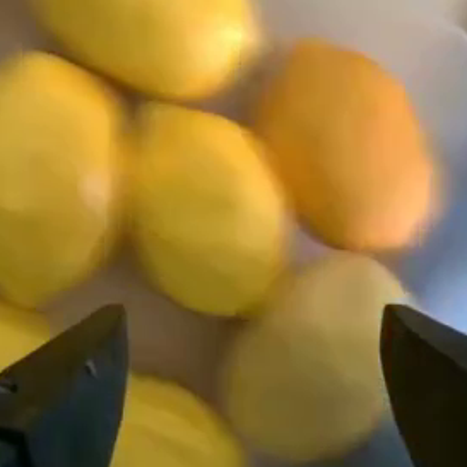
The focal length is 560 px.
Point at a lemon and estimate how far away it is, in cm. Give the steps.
Location: (199, 209)
Edges: (194, 311), (221, 117)
Size in the image = sqrt((221 - 194)^2 + (311 - 117)^2) = 196 px
Physical size ≈ 5.9 cm
Distance from the camera = focal length * physical size / size in the image = 560 * 5.9 / 196 = 16.9 cm
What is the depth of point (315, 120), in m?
0.171
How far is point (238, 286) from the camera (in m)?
0.174
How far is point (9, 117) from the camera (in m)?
0.147
